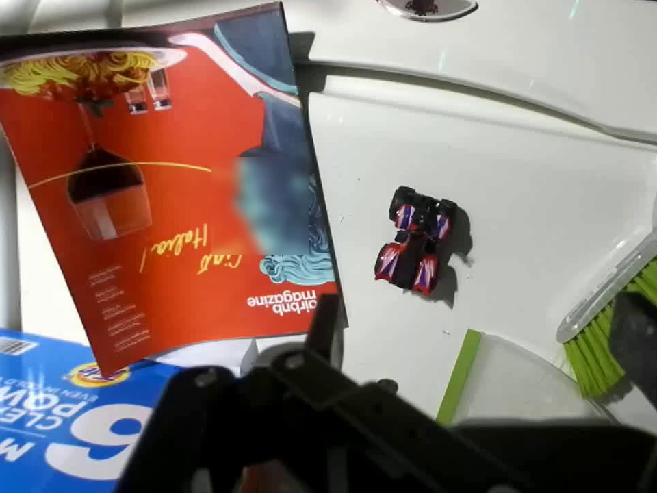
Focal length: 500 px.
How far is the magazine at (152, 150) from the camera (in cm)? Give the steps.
Actual size: about 27.7 cm
Opposite edges: (127, 28), (193, 342)
Size in pixels = sqrt((193 - 127)^2 + (342 - 28)^2) = 321 px
Distance = focal length * actual size / size in pixels = 500 * 27.7 / 321 = 43.1 cm
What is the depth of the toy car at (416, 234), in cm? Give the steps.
Actual size: about 7.6 cm
Opposite edges: (400, 287), (428, 195)
Size in pixels = sqrt((428 - 400)^2 + (287 - 195)^2) = 96 px
Distance = focal length * actual size / size in pixels = 500 * 7.6 / 96 = 39.6 cm
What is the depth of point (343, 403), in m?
0.093
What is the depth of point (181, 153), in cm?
43.1
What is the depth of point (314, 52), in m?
0.428
